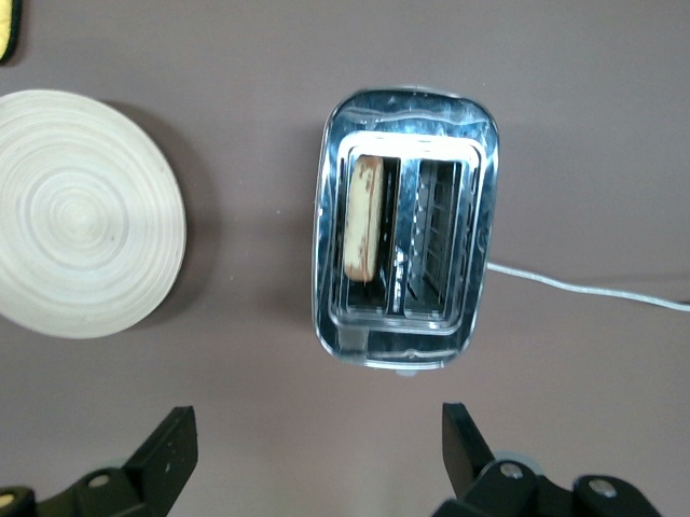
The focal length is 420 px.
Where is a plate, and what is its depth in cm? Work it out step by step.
Pixel: (94, 228)
Edge pixels: (92, 100), (92, 337)
Size in pixels = 337 − 100 = 237 px
True size ≈ 29.4 cm
Distance from the camera = focal length × true size ÷ size in pixels = 420 × 29.4 ÷ 237 = 52.1 cm
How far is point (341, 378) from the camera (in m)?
0.58
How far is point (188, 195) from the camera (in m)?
0.54
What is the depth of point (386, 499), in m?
0.62
